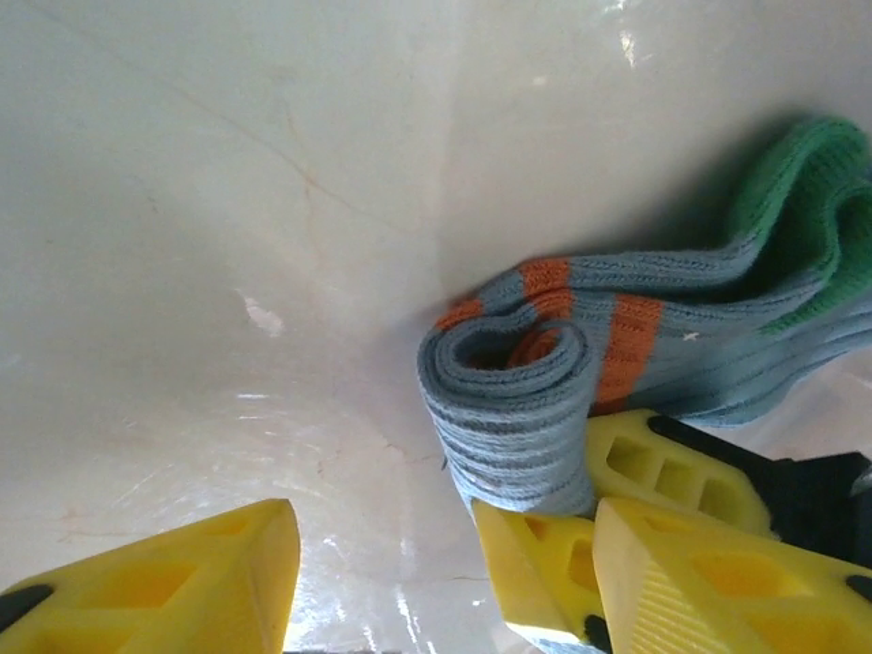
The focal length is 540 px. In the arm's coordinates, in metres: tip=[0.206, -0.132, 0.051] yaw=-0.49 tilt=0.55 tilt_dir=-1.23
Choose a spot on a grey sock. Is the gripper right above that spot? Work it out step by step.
Grey sock: at (526, 387)
Going straight down, the gripper lands at: (375, 378)
Error right in the picture ≈ 0.022 m
Error up in the picture ≈ 0.015 m
Picture right, in the arm's axes = (cos(yaw), sin(yaw)) = (cos(-0.49), sin(-0.49)) = (0.882, -0.471)
Picture up, in the arm's axes = (-sin(yaw), cos(yaw)) = (0.471, 0.882)
Move = error right × picture right + error up × picture up = 0.022 × (0.882, -0.471) + 0.015 × (0.471, 0.882) = (0.026, 0.003) m
Goal = tip + move = (0.206, -0.132) + (0.026, 0.003) = (0.232, -0.129) m
Distance to move = √(0.026² + 0.003²) = 0.026 m
Lined up (within 0.02 m)? 0.026 ≥ 0.02, so no
